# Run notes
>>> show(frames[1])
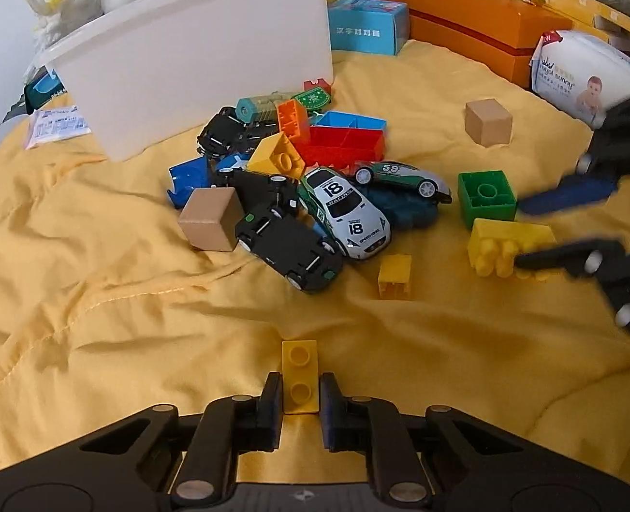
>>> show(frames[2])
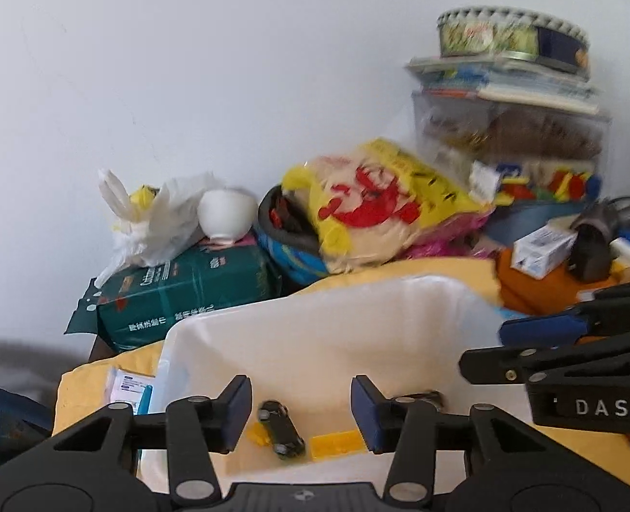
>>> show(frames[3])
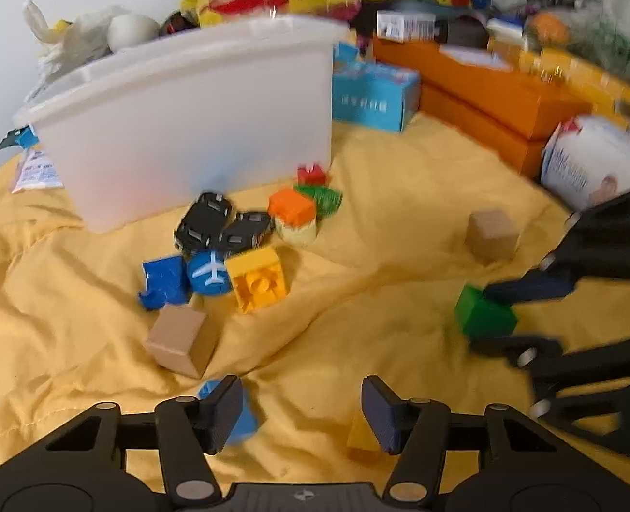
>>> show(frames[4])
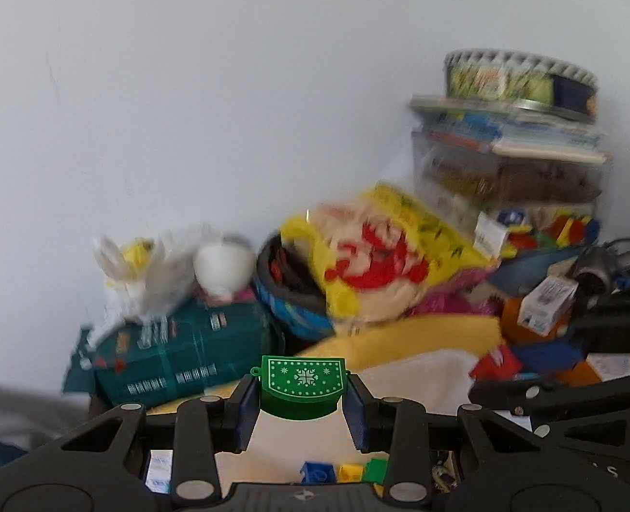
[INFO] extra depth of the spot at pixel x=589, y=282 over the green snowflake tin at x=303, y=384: 11.1 in.
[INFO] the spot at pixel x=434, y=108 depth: 21.7 in.
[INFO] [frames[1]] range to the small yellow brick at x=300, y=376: 5.6 in.
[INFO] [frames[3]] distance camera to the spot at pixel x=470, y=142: 14.5 in.
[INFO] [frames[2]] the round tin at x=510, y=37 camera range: 14.4 in.
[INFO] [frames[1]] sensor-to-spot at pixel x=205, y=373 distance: 6.3 in.
